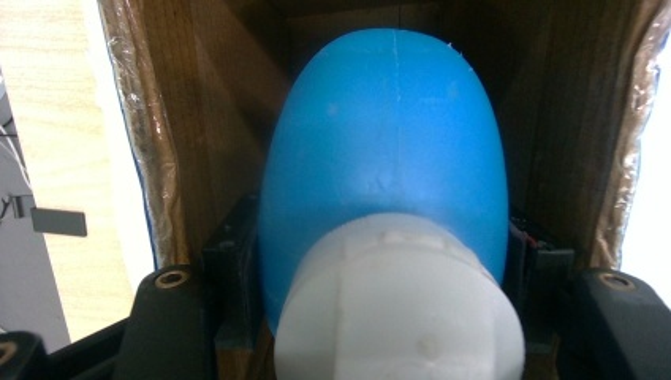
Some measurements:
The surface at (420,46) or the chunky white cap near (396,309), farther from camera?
the surface at (420,46)

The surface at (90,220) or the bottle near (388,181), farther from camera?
the surface at (90,220)

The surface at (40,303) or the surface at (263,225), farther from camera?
the surface at (40,303)

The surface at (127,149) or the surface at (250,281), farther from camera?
the surface at (127,149)

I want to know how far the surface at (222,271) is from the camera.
73 millimeters

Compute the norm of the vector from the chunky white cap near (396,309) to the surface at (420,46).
60 millimeters

